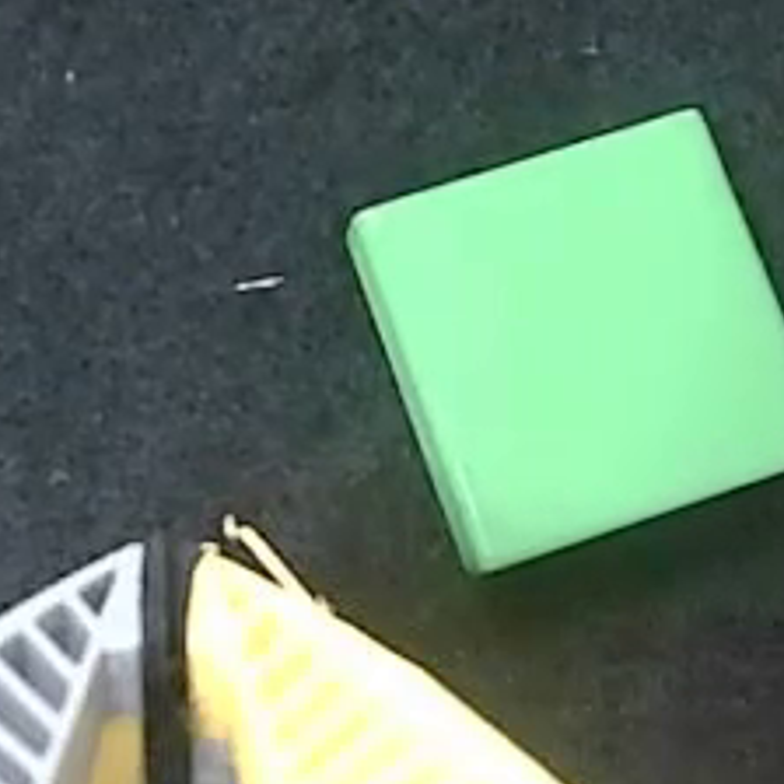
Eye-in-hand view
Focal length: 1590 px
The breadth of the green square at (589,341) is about 35 mm.
